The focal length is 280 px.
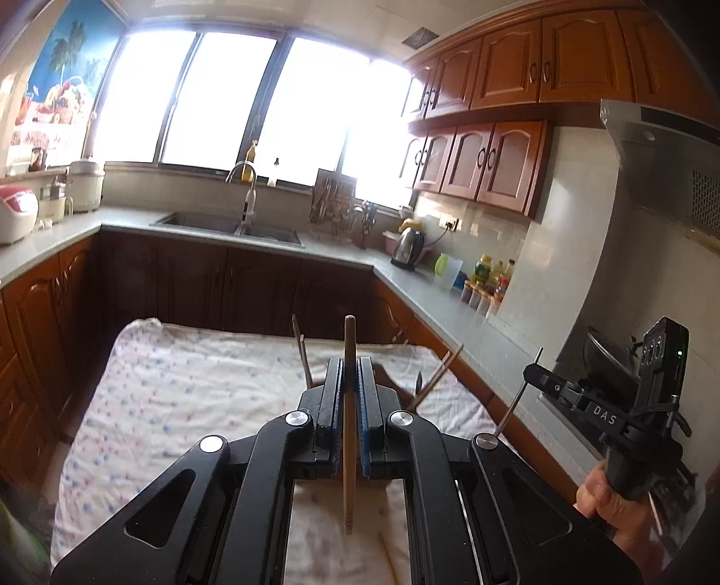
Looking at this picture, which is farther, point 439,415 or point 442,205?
point 442,205

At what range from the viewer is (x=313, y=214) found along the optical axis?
5.191ft

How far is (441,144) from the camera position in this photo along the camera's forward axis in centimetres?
138.1

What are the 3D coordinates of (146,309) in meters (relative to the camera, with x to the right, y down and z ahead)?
(-1.006, 0.070, 1.138)

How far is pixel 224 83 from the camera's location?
1.377m

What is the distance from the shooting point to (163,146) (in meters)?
1.412

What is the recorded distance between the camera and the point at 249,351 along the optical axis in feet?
1.804

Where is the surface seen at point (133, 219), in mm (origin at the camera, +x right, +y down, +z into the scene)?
(-1093, -389, 1081)

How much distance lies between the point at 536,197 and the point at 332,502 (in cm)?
110.9

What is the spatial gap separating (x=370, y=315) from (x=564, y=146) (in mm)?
1168

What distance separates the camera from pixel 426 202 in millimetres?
1972

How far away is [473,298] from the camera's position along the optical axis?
3.829 feet

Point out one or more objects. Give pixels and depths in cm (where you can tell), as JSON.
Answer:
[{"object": "cloth-covered table", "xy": [179, 396], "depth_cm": 38.4}, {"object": "wooden chopstick", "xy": [348, 405]}]

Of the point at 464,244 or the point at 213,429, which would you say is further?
the point at 464,244

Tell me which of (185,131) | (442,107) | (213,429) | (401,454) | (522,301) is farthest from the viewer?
(185,131)

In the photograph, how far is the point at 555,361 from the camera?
2.348 feet

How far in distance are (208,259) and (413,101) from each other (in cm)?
156.8

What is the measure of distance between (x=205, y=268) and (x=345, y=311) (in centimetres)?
73.3
